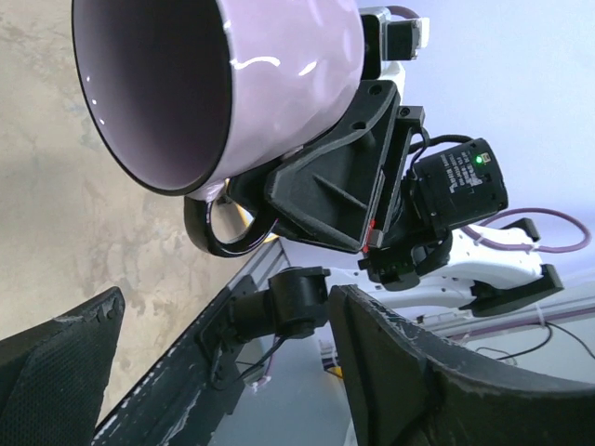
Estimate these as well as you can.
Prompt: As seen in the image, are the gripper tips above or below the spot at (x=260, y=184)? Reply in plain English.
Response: In the image, the gripper tips are below the spot at (x=260, y=184).

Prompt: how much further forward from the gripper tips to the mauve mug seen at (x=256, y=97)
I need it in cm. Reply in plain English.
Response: The mauve mug seen at (x=256, y=97) lies ahead of the gripper tips, along the gripper axis, by 2.8 cm.

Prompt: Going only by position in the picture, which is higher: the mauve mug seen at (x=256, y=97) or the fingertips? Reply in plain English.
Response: In the picture, the mauve mug seen at (x=256, y=97) appears higher than the fingertips.

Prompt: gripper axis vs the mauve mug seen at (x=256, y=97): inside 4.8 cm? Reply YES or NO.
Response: NO

